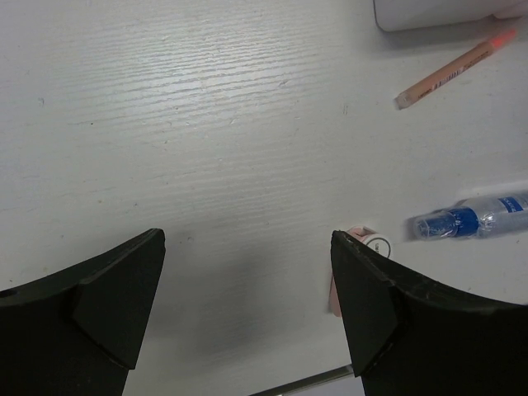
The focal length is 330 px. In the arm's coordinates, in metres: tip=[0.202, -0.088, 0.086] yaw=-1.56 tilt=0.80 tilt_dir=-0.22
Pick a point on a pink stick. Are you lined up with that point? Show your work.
Pink stick: at (454, 69)
Going straight down, the gripper lands at: (224, 212)
Error right in the picture: about 0.169 m
Error up in the picture: about 0.103 m
Picture right, in the arm's axes = (cos(yaw), sin(yaw)) = (cos(-1.56), sin(-1.56)) = (0.011, -1.000)
Picture up, in the arm's axes = (-sin(yaw), cos(yaw)) = (1.000, 0.011)
Move = error right * picture right + error up * picture up = 0.169 * (0.011, -1.000) + 0.103 * (1.000, 0.011) = (0.105, -0.168) m
New position = tip + move = (0.202, -0.088) + (0.105, -0.168) = (0.307, -0.256) m
Distance to move = sqrt(0.105^2 + (-0.168)^2) = 0.198 m
Lined up (within 0.02 m)? 0.198 >= 0.02, so no
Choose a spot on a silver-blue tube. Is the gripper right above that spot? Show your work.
Silver-blue tube: at (474, 219)
Going straight down, the gripper lands at: (224, 212)
Error right in the picture: about 0.183 m
Error up in the picture: about -0.006 m
Picture right, in the arm's axes = (cos(yaw), sin(yaw)) = (cos(-1.56), sin(-1.56)) = (0.011, -1.000)
Picture up, in the arm's axes = (-sin(yaw), cos(yaw)) = (1.000, 0.011)
Move = error right * picture right + error up * picture up = 0.183 * (0.011, -1.000) + (-0.006) * (1.000, 0.011) = (-0.004, -0.183) m
New position = tip + move = (0.202, -0.088) + (-0.004, -0.183) = (0.198, -0.271) m
Distance to move = sqrt((-0.004)^2 + (-0.183)^2) = 0.183 m
Lined up (within 0.02 m)? 0.183 >= 0.02, so no
